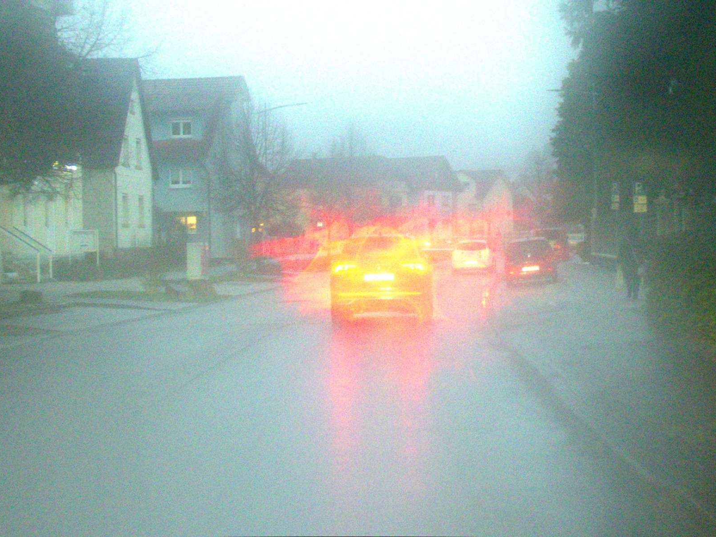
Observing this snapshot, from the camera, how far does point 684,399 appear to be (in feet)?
44.8

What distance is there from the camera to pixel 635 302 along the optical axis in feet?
115

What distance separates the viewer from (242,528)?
8.07m

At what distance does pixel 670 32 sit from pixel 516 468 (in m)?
8.21

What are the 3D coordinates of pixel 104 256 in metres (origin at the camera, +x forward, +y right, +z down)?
(59.15, -9.82, -0.47)

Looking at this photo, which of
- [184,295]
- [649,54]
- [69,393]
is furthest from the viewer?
[184,295]

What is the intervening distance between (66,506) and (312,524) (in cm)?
140

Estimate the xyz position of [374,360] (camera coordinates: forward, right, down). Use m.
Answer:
(26.63, 0.28, 1.59)

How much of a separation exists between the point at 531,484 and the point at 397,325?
17.0 metres

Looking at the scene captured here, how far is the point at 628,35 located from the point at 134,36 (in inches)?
655

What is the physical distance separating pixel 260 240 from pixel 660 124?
41.8 m

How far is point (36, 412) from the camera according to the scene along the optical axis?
1313 cm

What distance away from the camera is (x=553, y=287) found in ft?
156

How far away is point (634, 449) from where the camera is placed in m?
10.8

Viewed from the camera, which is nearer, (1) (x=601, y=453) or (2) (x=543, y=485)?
(2) (x=543, y=485)

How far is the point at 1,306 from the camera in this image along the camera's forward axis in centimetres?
3190

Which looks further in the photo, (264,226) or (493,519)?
(264,226)

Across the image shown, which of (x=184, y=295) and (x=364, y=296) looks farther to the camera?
(x=184, y=295)

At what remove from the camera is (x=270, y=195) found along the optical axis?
70.5 m

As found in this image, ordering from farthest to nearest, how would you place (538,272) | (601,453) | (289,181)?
(289,181) → (538,272) → (601,453)

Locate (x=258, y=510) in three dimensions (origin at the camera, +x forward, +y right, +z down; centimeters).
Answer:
(849, -55, 133)

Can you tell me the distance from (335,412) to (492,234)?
50.9 metres

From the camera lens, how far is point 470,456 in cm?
1074
